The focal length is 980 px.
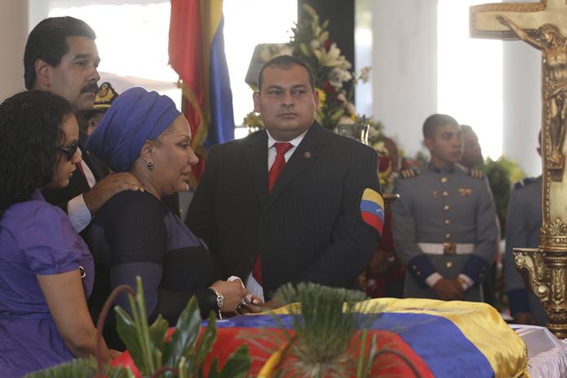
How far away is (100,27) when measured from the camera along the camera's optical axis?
49.9 feet

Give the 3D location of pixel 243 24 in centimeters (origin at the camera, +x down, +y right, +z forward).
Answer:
(-242, -59, 1446)

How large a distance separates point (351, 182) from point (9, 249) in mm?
1451

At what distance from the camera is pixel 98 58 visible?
2.76 m

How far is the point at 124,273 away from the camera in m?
2.16

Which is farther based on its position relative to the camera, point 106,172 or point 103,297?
point 106,172

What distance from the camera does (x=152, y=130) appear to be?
2291mm

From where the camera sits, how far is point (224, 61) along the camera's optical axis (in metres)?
4.94

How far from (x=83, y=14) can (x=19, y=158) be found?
1369cm

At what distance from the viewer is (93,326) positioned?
202cm

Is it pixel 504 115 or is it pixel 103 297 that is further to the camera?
pixel 504 115

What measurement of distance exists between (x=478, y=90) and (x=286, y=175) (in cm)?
1047

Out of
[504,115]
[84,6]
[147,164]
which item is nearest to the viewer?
[147,164]

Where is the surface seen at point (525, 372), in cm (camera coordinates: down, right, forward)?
(38, 50, 204)

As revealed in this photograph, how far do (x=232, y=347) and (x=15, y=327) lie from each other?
68 centimetres

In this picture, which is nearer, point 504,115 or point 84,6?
point 504,115

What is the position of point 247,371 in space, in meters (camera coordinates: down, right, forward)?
(0.26, -0.05, 1.38)

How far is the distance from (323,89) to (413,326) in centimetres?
336

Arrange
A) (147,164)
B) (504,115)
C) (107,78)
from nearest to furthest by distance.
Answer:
(147,164)
(107,78)
(504,115)

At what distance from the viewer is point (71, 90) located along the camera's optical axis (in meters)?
2.72

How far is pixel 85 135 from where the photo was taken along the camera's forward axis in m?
3.11

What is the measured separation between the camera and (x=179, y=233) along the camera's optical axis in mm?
2296

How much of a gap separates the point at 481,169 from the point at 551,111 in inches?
212
